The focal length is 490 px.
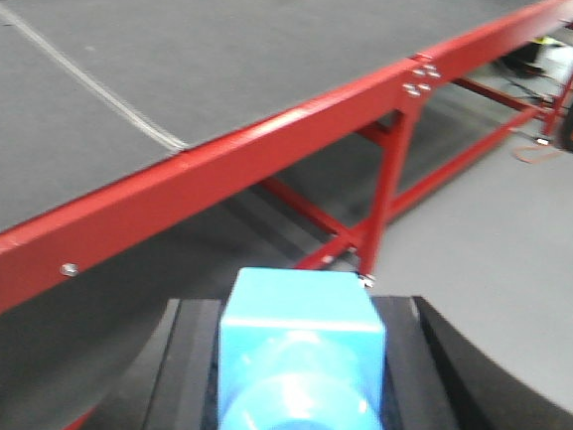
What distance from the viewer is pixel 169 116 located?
0.849 meters

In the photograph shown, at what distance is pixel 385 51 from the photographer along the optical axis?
1.129 metres

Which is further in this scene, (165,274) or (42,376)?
(165,274)

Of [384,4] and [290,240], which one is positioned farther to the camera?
[290,240]

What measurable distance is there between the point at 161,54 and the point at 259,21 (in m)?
0.305

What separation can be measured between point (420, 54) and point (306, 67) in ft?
0.948

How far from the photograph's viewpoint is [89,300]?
1.500 m

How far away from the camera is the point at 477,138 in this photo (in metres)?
2.293

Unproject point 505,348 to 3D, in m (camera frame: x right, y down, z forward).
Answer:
(0.630, 0.383, 1.429)

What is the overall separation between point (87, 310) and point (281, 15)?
1.003 metres

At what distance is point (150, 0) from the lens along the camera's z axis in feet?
4.280

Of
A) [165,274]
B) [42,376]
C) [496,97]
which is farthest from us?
[496,97]

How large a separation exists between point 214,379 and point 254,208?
174.2 cm

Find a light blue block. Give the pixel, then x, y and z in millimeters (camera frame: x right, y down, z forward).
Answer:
(299, 348), at (2, 25, 92)

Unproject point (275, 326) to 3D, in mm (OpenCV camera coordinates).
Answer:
(-2, 21, 94)

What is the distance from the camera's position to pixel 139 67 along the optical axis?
0.991 metres

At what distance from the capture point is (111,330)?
1425 mm

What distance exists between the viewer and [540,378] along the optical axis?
1359mm
